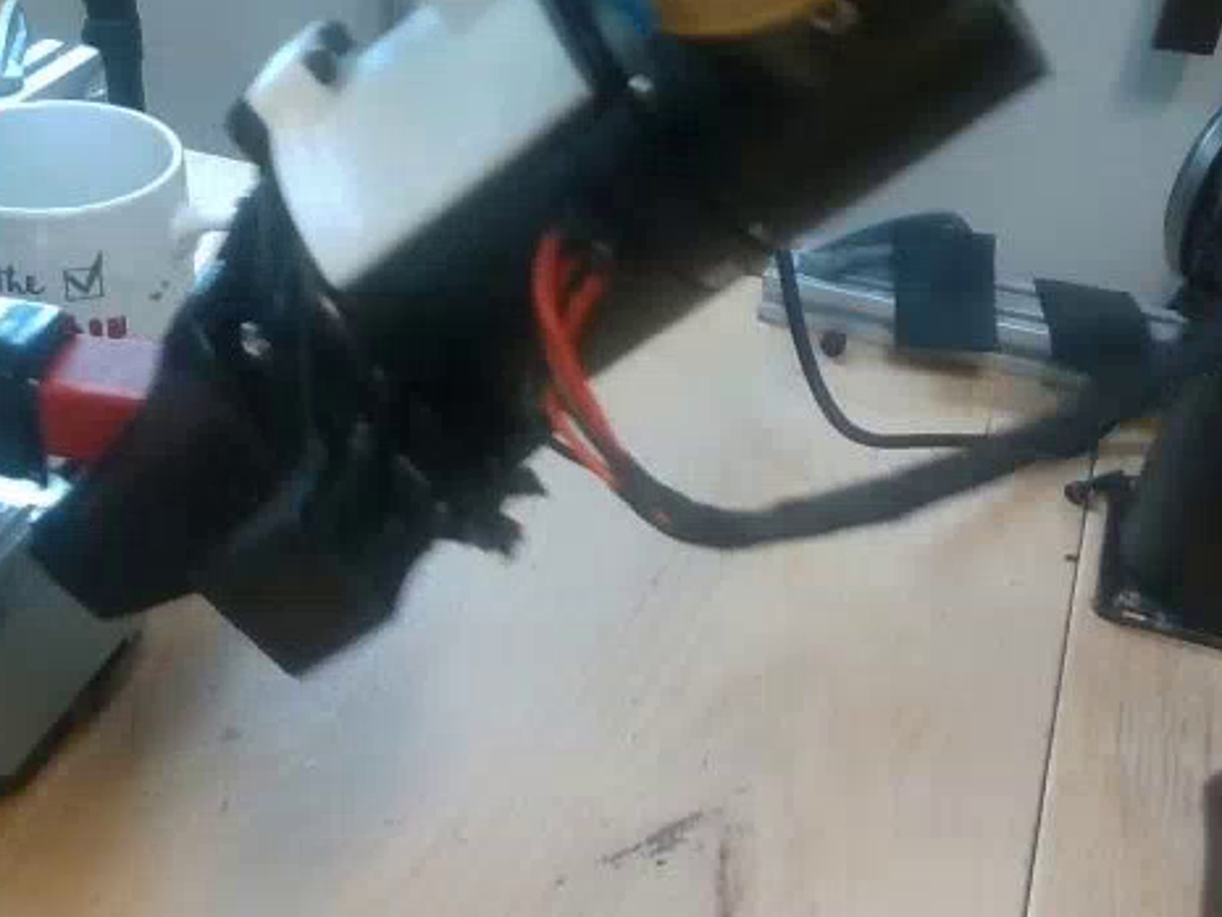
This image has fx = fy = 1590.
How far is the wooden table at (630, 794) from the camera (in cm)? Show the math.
Physical size ≈ 31.5 cm
Opposite edges: (25, 792), (1197, 796)
Size in the image = √((1197 - 25)² + (796 - 792)²) = 1172 px
Distance from the camera = focal length × physical size / size in the image = 1590 × 31.5 / 1172 = 42.7 cm
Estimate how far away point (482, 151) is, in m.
0.233
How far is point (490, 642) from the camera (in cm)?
47.4
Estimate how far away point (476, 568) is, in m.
0.500
